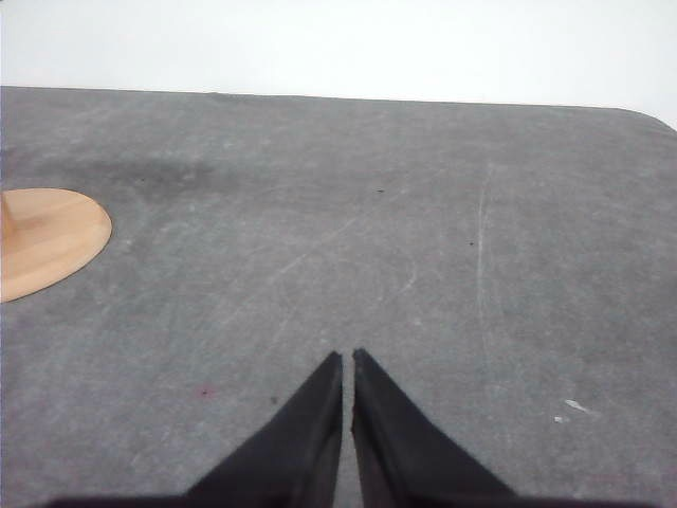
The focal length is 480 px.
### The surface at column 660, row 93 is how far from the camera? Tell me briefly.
The z-distance from the camera to the surface at column 660, row 93 is 0.657 metres.

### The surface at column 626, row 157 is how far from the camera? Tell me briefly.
The z-distance from the camera to the surface at column 626, row 157 is 0.534 metres.

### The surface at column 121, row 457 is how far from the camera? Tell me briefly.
The z-distance from the camera to the surface at column 121, row 457 is 0.221 metres.

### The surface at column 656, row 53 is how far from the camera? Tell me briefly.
The z-distance from the camera to the surface at column 656, row 53 is 0.630 metres.

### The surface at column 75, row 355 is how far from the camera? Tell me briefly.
The z-distance from the camera to the surface at column 75, row 355 is 0.272 metres.

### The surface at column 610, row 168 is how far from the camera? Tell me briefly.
The z-distance from the camera to the surface at column 610, row 168 is 0.507 metres.

